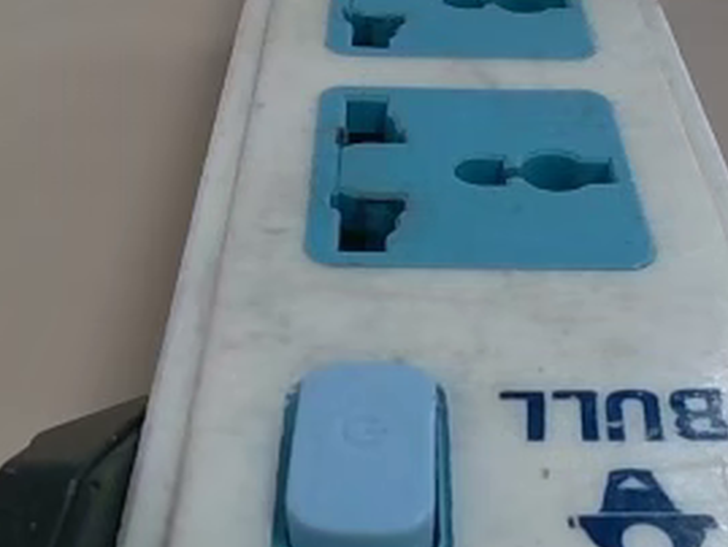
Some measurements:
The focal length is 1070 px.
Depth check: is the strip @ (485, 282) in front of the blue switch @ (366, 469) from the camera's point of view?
nope
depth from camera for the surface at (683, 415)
approx. 8.4 cm
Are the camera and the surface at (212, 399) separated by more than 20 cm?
nope
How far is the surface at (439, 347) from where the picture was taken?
approx. 9.1 cm
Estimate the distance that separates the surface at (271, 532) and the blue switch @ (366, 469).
approx. 0.8 cm
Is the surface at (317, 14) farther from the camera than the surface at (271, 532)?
yep
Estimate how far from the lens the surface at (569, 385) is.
approx. 8.7 cm
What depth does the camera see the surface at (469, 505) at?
approx. 7.7 cm
